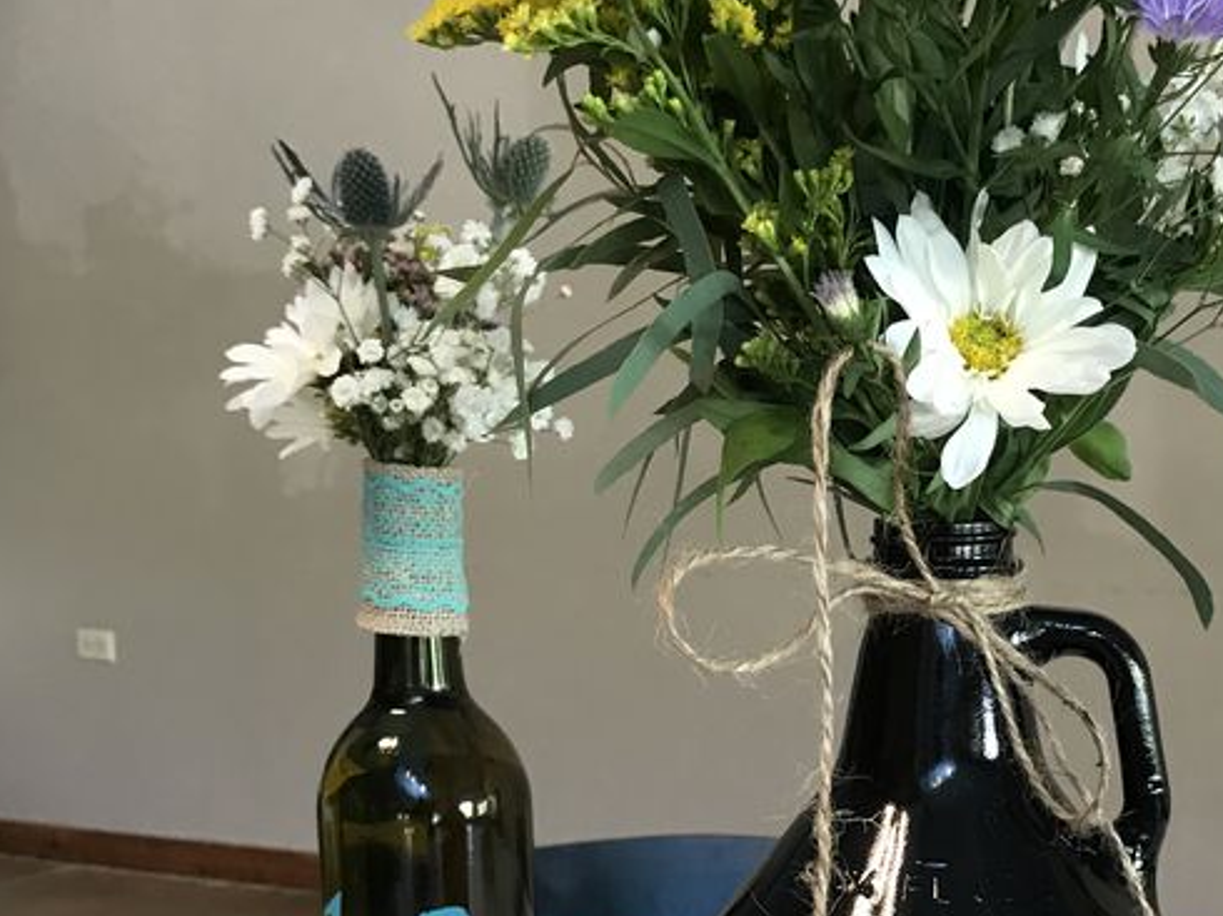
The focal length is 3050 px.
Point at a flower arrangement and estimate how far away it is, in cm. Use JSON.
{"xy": [398, 313], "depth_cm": 98.8}
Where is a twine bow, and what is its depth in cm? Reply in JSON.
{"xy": [1004, 680], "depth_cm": 80.7}
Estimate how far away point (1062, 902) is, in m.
0.804
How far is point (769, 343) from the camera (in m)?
0.786
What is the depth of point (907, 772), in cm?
80.8
